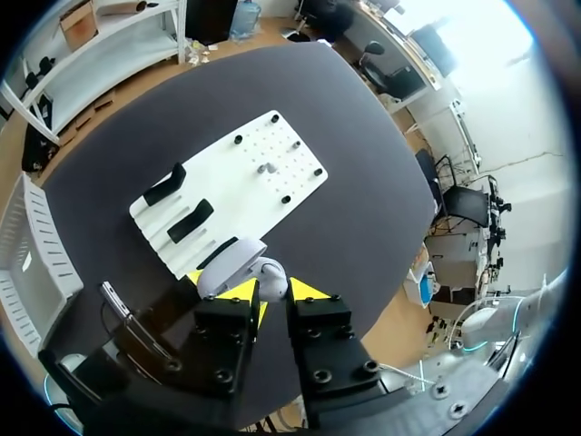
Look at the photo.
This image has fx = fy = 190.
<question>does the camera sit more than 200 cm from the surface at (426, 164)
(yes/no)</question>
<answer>no</answer>
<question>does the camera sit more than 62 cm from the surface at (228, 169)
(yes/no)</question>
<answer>no</answer>
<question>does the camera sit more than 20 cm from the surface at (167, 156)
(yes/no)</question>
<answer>yes</answer>
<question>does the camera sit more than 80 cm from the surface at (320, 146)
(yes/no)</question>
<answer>no</answer>
